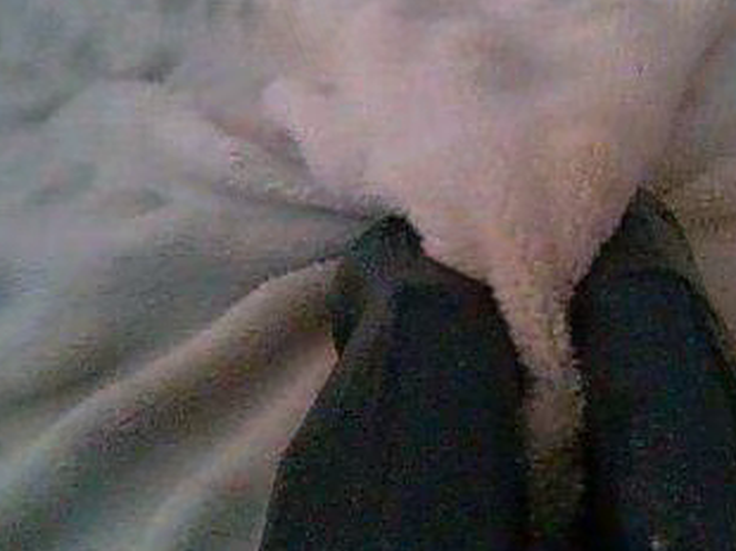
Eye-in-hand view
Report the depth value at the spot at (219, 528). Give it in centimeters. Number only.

9.3

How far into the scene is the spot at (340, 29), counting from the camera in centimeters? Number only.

11.9

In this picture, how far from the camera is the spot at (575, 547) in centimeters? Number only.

6.9

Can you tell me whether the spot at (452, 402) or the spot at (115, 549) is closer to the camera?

spot at (452, 402)

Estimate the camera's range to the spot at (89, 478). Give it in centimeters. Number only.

9.8

